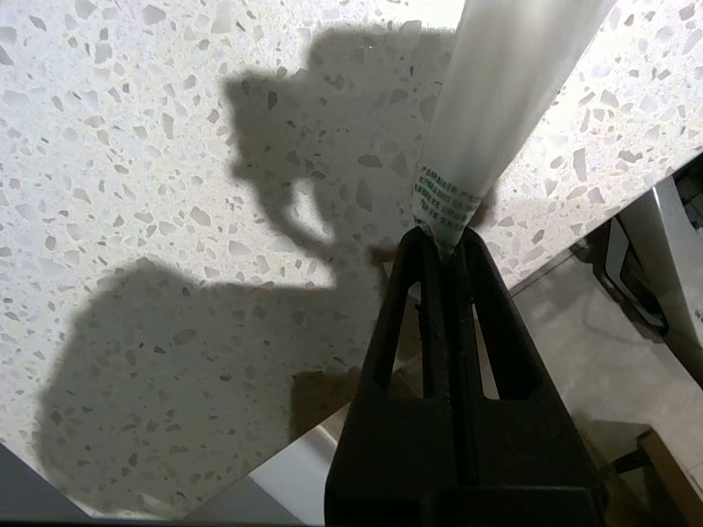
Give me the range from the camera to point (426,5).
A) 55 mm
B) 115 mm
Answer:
B)
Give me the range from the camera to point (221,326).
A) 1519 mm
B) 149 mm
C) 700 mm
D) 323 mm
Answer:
B)
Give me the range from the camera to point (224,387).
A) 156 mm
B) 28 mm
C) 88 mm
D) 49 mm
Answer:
A)
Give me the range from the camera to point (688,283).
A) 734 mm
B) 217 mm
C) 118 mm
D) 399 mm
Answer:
A)
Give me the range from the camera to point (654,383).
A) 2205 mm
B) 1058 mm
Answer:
B)
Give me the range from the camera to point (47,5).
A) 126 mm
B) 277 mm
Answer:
A)
